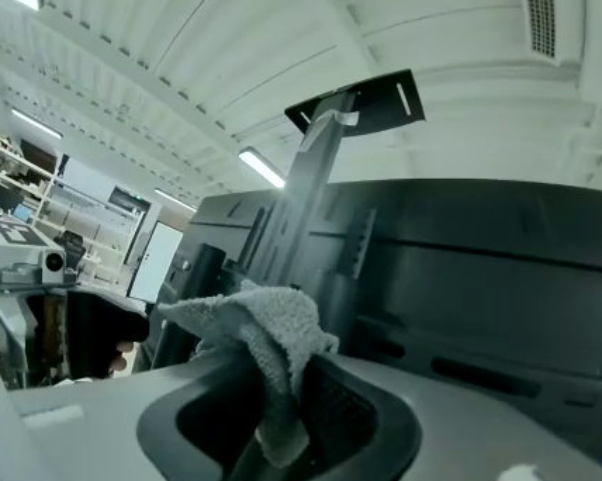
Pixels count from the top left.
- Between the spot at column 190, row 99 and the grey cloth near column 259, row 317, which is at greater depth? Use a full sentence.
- Of the spot at column 190, row 99 and the grey cloth near column 259, row 317, the more remote from the camera is the spot at column 190, row 99.
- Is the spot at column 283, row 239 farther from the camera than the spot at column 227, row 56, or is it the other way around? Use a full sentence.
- Depth comparison of the spot at column 283, row 239 and the spot at column 227, row 56: the farther is the spot at column 227, row 56.
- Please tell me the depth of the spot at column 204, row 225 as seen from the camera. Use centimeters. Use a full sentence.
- The spot at column 204, row 225 is at a depth of 62.5 centimetres.
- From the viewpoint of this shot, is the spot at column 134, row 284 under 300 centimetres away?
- Yes
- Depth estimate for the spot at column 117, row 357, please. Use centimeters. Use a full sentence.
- The z-distance from the camera to the spot at column 117, row 357 is 14.2 centimetres.
